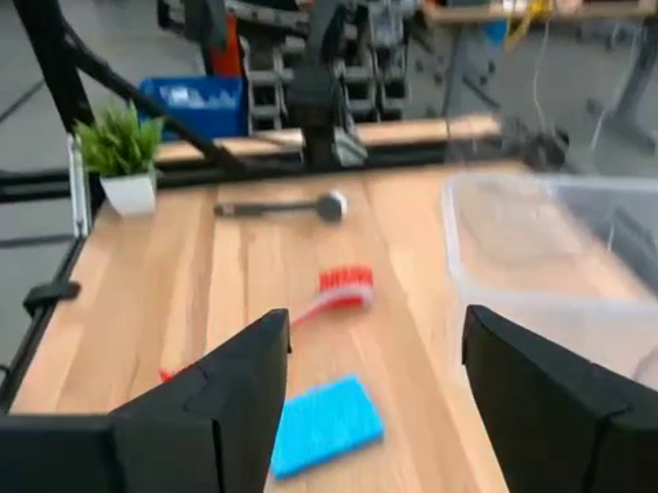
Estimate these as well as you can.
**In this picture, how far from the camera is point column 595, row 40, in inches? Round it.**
Roughly 168 in

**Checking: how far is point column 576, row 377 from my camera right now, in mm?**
Roughly 69 mm

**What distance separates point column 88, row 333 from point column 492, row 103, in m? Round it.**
Roughly 3.21 m

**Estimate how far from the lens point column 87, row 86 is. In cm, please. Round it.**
Roughly 63 cm

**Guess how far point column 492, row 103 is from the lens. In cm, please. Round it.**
Roughly 314 cm

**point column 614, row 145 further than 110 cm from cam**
Yes

